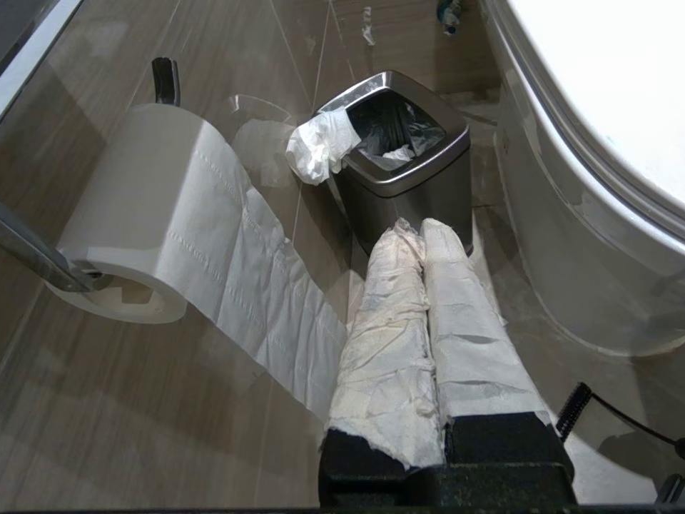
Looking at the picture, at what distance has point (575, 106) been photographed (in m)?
0.401

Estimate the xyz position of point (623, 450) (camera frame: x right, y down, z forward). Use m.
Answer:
(0.389, 0.268, 0.611)

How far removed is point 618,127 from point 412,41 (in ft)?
2.388

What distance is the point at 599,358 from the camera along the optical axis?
2.208ft

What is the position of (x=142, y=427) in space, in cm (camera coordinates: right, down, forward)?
(-13.8, 11.9, 32.8)

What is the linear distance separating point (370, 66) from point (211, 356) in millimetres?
845

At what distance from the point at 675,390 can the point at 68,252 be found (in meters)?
0.741

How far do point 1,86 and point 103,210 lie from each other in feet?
0.304

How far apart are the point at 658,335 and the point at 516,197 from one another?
1.050ft

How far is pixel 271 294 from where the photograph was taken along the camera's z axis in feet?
1.072

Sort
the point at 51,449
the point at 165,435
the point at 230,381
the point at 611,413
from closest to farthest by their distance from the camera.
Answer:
the point at 51,449
the point at 165,435
the point at 230,381
the point at 611,413

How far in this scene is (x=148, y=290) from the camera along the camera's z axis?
248 millimetres

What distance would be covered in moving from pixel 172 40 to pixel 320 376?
303 millimetres

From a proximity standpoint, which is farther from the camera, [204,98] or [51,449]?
[204,98]

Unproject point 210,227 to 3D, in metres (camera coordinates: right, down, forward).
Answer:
(-0.071, -0.016, 0.257)

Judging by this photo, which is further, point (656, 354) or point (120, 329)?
point (656, 354)

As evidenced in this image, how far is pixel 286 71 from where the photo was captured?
654 mm

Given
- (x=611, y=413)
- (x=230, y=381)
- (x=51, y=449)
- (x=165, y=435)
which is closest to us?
(x=51, y=449)

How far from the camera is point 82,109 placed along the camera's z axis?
0.293 m

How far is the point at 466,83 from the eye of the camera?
1.071 metres

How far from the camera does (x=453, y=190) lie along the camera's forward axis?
26.86 inches

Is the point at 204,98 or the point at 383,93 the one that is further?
the point at 383,93

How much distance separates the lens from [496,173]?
3.075 feet
